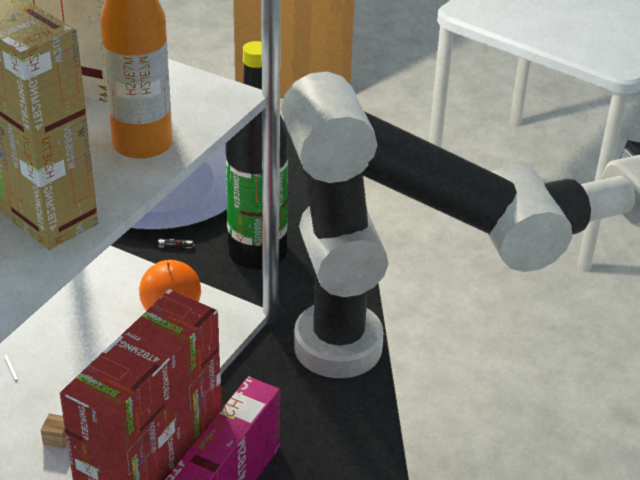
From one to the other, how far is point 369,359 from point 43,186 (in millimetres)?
508

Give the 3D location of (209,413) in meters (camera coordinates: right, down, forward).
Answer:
(-0.112, 0.176, 1.251)

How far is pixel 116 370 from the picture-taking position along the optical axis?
1.119m

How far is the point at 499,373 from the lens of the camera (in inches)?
90.98

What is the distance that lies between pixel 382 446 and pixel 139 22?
535 mm

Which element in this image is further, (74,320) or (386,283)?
(386,283)

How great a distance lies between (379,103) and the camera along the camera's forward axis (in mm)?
3025

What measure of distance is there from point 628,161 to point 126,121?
57.0cm

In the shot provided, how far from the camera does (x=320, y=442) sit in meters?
1.350

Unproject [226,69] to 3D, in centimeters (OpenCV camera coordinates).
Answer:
(-23.7, -43.2, 313.0)

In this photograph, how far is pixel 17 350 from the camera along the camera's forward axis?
4.698 feet

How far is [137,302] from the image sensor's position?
1.502m

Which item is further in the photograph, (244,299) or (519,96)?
(519,96)

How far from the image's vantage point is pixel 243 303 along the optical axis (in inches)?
59.26

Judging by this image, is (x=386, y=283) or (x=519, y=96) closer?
(x=386, y=283)

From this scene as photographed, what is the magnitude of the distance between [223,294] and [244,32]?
1.499m

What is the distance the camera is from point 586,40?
236.8cm
